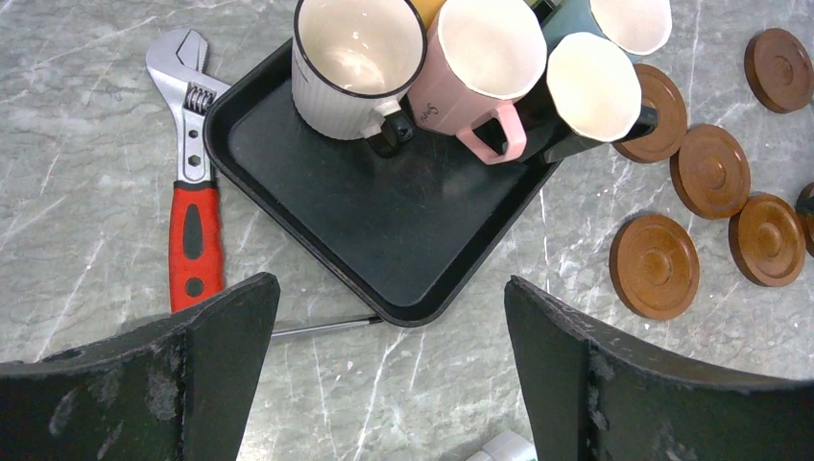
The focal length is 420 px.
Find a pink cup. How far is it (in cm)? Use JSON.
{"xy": [487, 52], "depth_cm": 29.5}
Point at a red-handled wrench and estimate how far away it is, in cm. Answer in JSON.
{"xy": [190, 90], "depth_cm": 31.4}
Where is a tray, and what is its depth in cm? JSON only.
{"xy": [399, 220], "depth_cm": 36.2}
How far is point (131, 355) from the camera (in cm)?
7.4
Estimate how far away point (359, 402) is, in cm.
33.6
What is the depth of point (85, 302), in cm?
29.1
